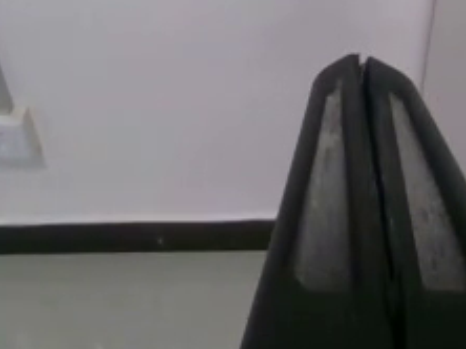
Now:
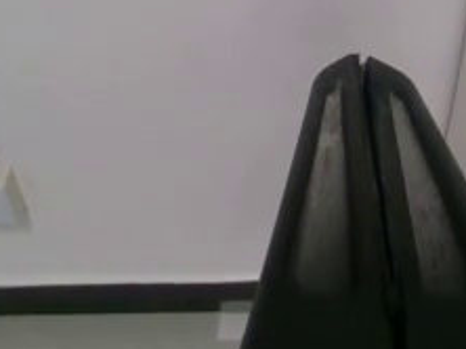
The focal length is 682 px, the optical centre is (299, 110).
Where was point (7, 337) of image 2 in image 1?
[21, 273]
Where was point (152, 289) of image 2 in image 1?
[155, 227]
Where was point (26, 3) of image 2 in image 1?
out of view
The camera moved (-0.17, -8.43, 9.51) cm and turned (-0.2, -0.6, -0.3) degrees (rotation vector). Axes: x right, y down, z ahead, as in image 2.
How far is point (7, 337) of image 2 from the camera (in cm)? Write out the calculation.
Match in image 1: (21, 273)
Lens distortion: small
With the camera's turn undone = (21, 273) rotated by (0.2, 0.6, 0.3) degrees = (29, 268)
Disparity in y = 268 − 337 = -69 px
Pixels from centre = 268 − 110 = 158 px
Depth = (focal length × move down − pixels from centre × move ahead) ÷ disparity = (682 × (-8.43) − 158 × 9.51) ÷ (-69) = (-5749.26 − 1502.58) ÷ (-69) = -7251.84 ÷ (-69) = 105.1 cm
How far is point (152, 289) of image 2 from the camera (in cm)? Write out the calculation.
Match in image 1: (155, 227)
Lens distortion: small
With the camera's turn undone = (155, 227) rotated by (0.2, 0.6, 0.3) degrees = (162, 224)
Disparity in y = 224 − 289 = -65 px
Pixels from centre = 224 − 110 = 114 px
Depth = (focal length × move down − pixels from centre × move ahead) ÷ disparity = (682 × (-8.43) − 114 × 9.51) ÷ (-65) = (-5749.26 − 1084.14) ÷ (-65) = -6833.4 ÷ (-65) = 105.1 cm
